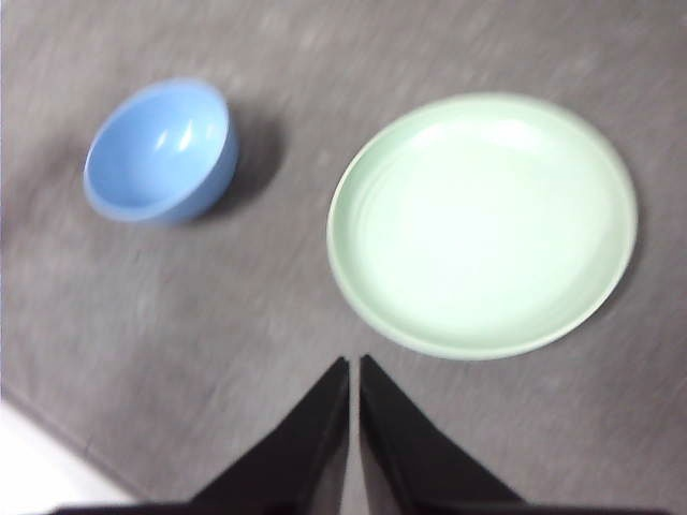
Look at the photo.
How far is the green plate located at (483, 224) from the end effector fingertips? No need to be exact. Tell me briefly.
About 10in.

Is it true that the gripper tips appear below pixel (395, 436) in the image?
No.

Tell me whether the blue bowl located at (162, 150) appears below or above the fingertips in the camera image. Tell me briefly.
In the camera image, the blue bowl located at (162, 150) is above the fingertips.

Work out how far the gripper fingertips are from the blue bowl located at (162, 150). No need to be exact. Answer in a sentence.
It's 16in.

